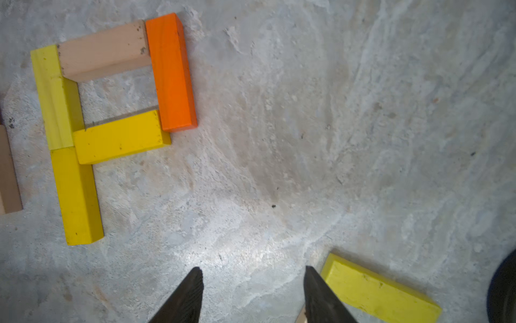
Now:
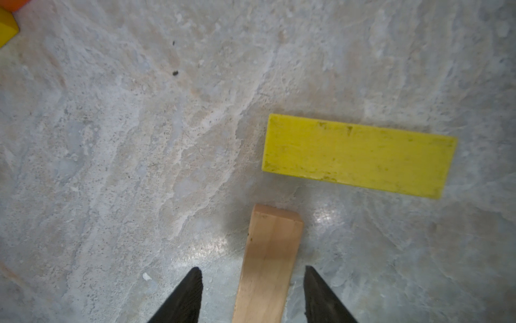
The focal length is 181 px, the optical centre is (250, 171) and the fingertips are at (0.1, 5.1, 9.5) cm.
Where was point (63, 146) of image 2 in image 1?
[177, 223]
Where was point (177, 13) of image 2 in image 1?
[285, 172]
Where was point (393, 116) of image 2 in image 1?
[406, 275]
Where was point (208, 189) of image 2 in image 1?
[275, 282]
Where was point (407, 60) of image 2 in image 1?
[421, 246]
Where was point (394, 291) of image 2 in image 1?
out of view
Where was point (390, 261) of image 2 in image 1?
out of view
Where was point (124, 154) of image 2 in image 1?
[222, 243]
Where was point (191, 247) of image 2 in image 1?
[253, 317]
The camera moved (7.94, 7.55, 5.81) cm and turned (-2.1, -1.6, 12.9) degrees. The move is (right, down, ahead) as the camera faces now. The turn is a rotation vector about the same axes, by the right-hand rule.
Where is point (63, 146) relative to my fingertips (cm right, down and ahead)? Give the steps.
Same point in image 1: (177, 223)
Lens distortion: small
Without the rotation = (177, 223) rotated by (2.1, 1.6, -12.9) degrees = (196, 230)
Shift in x = 196 − 63 = 133 px
Pixels from centre = 196 − 250 = -54 px
Depth = (focal length × move right − pixels from centre × move ahead) ÷ shift = (181 × 7.94 − (-54) × 5.81) ÷ 133 = (1437.14 − (-313.74)) ÷ 133 = 1750.88 ÷ 133 = 13.2 cm
Right of the camera = (x − centre x) × depth ÷ focal length = (63 − 250) × 13.2 ÷ 181 = -13.6 cm
Down from the camera = (y − centre y) × depth ÷ focal length = (146 − 171) × 13.2 ÷ 181 = -1.8 cm
Offset = (right, down, depth) − fingertips = (-13.6, -1.8, 13.2) − (0.1, 5.1, 9.5) = (-13.7, -6.9, 3.7) cm
Would the fingertips close on that exact spot? no
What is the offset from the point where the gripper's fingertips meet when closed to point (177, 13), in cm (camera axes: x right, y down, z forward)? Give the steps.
Same point in image 1: (285, 172)
Lens distortion: small
Without the rotation = (285, 172) rotated by (2.1, 1.6, -12.9) degrees = (289, 157)
Shift in y = 157 − 13 = 144 px
Pixels from centre = 157 − 171 = -14 px
Depth = (focal length × move down − pixels from centre × move ahead) ÷ shift = (181 × 7.55 − (-14) × 5.81) ÷ 144 = (1366.55 − (-81.34)) ÷ 144 = 1447.89 ÷ 144 = 10.1 cm
Right of the camera ≈ -4.1 cm
Down from the camera ≈ -8.3 cm
Offset = (right, down, depth) − fingertips = (-4.1, -8.3, 10.1) − (0.1, 5.1, 9.5) = (-4.2, -13.4, 0.6) cm
Would the fingertips close on that exact spot? no
